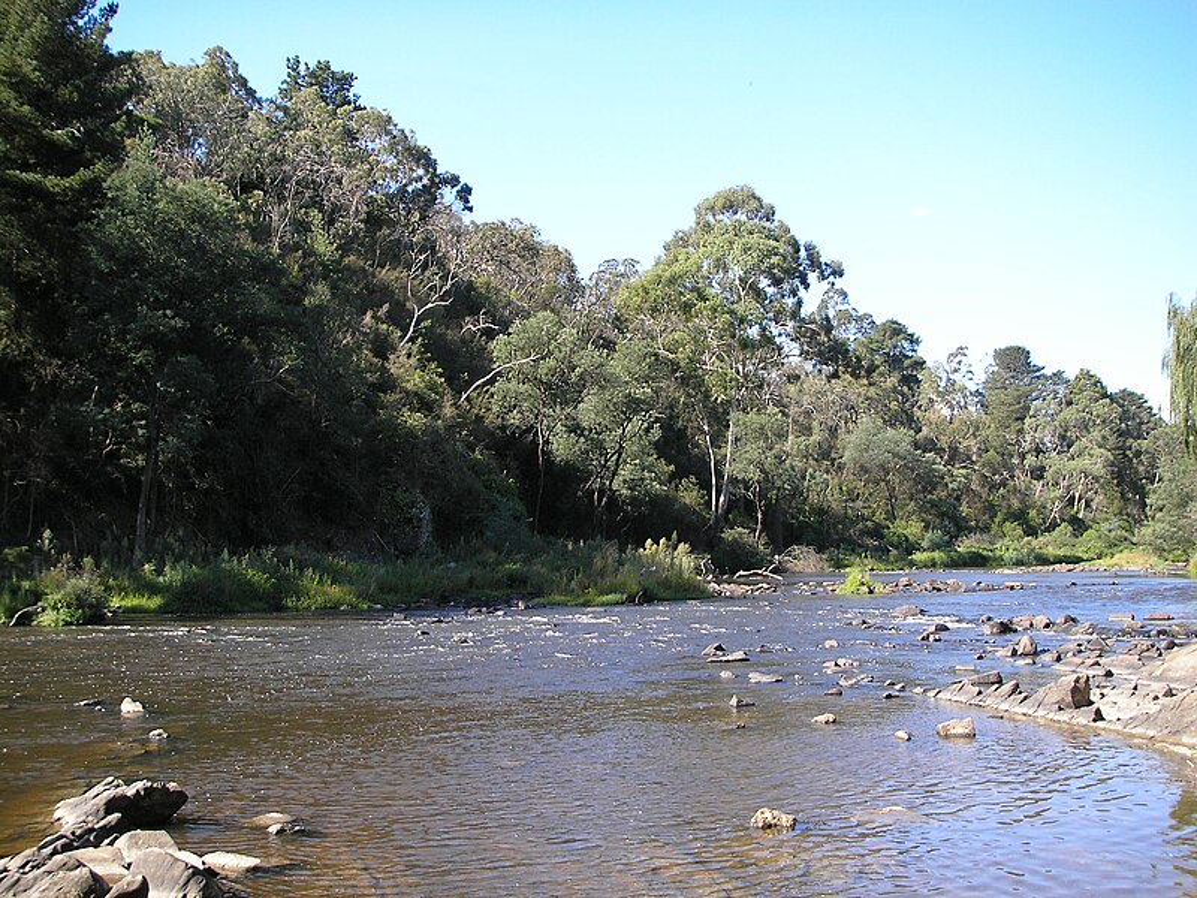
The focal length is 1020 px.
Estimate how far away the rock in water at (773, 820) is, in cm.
827.3
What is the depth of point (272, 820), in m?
8.117
